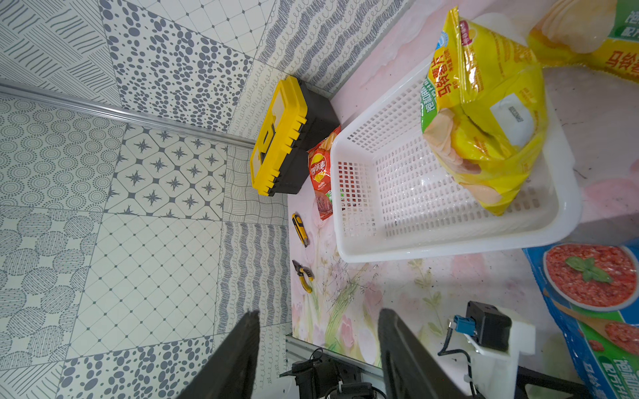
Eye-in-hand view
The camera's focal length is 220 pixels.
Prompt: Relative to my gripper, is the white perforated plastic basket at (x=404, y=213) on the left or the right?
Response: Going by the photo, right.

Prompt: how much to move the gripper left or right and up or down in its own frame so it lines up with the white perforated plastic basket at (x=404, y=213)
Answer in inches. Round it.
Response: It's 7 in to the right and 6 in down.

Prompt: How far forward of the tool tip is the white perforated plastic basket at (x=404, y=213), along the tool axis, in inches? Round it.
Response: 13 in.

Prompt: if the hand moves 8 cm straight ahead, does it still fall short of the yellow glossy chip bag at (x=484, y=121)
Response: yes

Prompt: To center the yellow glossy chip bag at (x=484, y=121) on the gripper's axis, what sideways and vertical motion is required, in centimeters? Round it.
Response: In gripper coordinates, pointing the fingers straight at the yellow glossy chip bag at (x=484, y=121) calls for a shift of 15 cm to the right and 5 cm up.

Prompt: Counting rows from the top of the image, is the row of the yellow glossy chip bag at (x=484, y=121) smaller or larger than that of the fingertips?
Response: The row number is smaller for the yellow glossy chip bag at (x=484, y=121).

